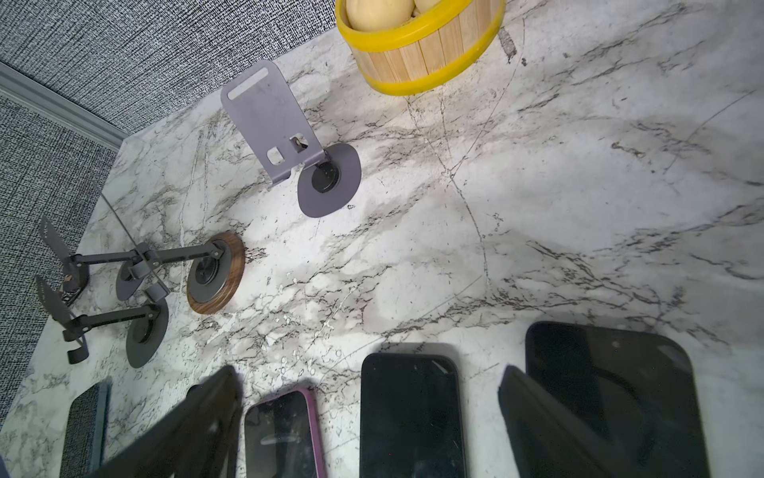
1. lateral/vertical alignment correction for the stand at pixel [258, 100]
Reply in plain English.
Centering the claw on the stand at pixel [258, 100] means moving it 9.5 cm to the left and 8.0 cm up.
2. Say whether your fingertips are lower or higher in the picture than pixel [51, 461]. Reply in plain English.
The fingertips are higher in the picture.
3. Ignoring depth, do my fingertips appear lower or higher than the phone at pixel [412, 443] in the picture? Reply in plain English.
In the picture, the fingertips appear higher than the phone at pixel [412, 443].
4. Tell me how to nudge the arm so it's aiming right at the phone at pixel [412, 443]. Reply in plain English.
In the plane perpendicular to the gripper's axis, the tool must move to align with the phone at pixel [412, 443] by 2.6 cm to the right and 10.8 cm down.
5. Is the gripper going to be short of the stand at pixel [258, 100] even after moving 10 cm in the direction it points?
Yes
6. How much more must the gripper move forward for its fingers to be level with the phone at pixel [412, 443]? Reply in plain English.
Projected onto the approach axis, the distance from the fingertips to the phone at pixel [412, 443] comes to 3.7 cm.
